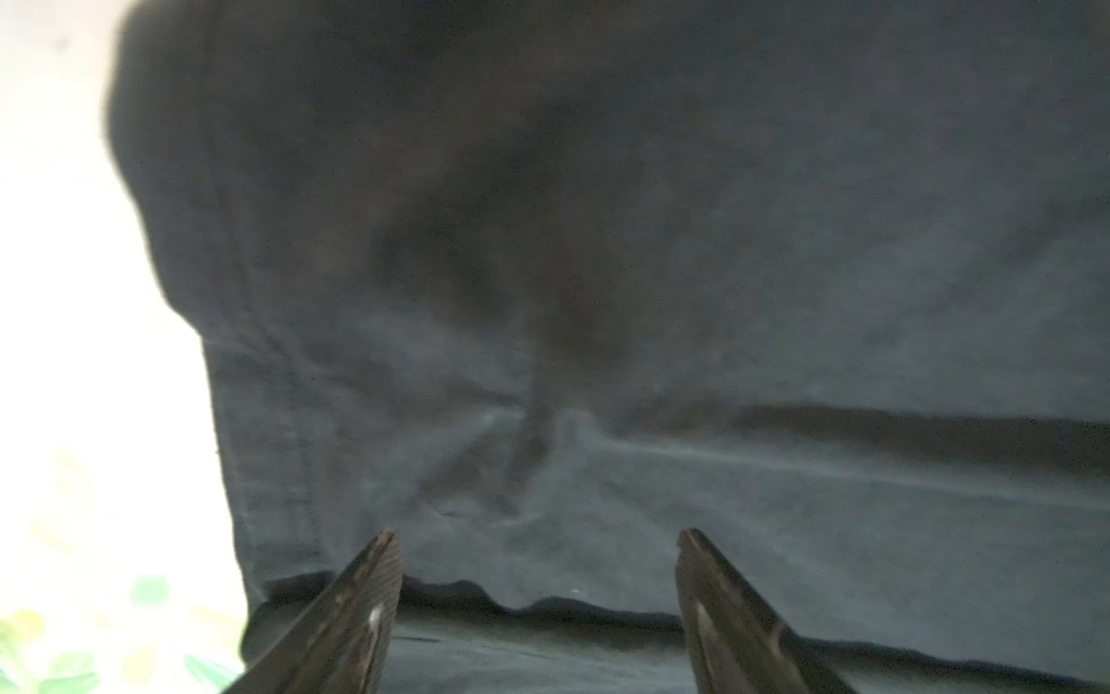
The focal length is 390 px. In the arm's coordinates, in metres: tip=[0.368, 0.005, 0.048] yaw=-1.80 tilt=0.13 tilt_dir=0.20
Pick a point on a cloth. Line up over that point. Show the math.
Cloth: pixel (599, 276)
Spot straight below the gripper: (543, 456)
Gap right in the picture ≈ 0.015 m
Gap up in the picture ≈ 0.057 m
Picture right, in the arm's axes = (cos(yaw), sin(yaw)) = (cos(-1.80), sin(-1.80)) = (-0.227, -0.974)
Picture up, in the arm's axes = (-sin(yaw), cos(yaw)) = (0.974, -0.227)
Move = gap right × picture right + gap up × picture up = 0.015 × (-0.227, -0.974) + 0.057 × (0.974, -0.227) = (0.052, -0.028) m
Goal = tip + move = (0.368, 0.005) + (0.052, -0.028) = (0.420, -0.023) m
Distance to move = √(0.052² + (-0.028)²) = 0.059 m
Lined up to begin with (within 0.02 m)? 0.059 ≥ 0.02, so no
